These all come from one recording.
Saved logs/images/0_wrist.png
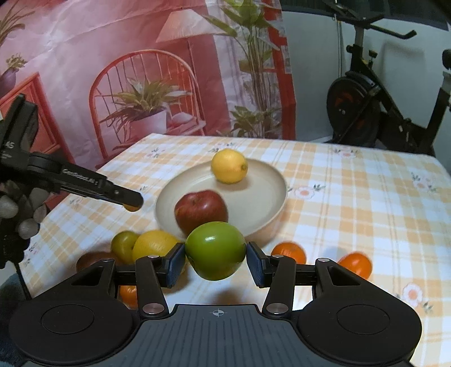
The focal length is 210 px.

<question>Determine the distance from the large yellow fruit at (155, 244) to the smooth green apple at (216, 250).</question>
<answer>roughly 10.6 centimeters</answer>
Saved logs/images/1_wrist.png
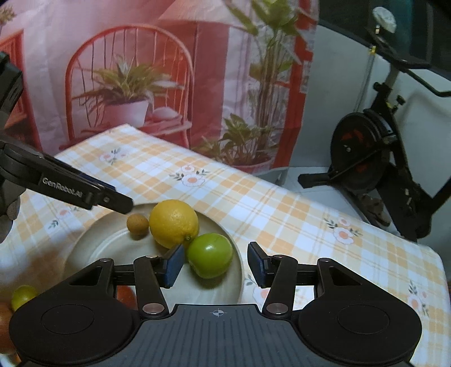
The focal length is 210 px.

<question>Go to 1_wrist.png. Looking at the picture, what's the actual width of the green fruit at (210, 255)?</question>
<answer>roughly 4.8 centimeters</answer>
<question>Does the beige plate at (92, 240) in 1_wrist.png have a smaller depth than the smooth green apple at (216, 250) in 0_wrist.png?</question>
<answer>nope</answer>
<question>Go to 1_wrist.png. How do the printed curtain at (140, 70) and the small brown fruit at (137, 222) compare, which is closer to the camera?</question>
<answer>the small brown fruit</answer>
